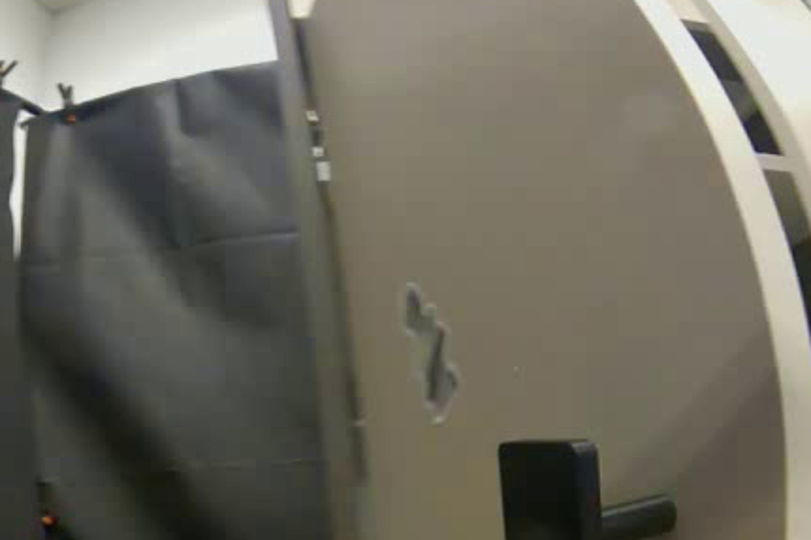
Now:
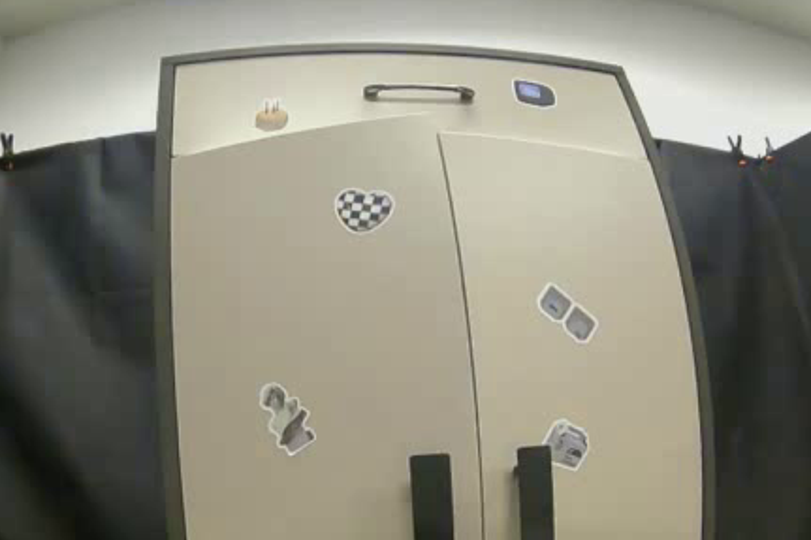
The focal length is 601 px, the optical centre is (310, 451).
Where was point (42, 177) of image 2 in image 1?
[110, 126]
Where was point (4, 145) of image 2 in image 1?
[63, 97]
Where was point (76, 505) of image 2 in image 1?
[174, 496]
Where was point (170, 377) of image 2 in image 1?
[331, 295]
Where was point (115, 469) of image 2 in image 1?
[220, 452]
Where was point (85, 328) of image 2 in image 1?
[174, 288]
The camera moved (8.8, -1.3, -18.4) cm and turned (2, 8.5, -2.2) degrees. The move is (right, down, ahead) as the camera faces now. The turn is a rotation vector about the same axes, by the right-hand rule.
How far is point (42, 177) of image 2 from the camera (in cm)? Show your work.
Same point in image 1: (110, 126)
Lens distortion: too large to triangulate
Depth ≈ 113.6 cm
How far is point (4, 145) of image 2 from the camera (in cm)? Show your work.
Same point in image 1: (63, 97)
Lens distortion: too large to triangulate
Depth ≈ 113.1 cm
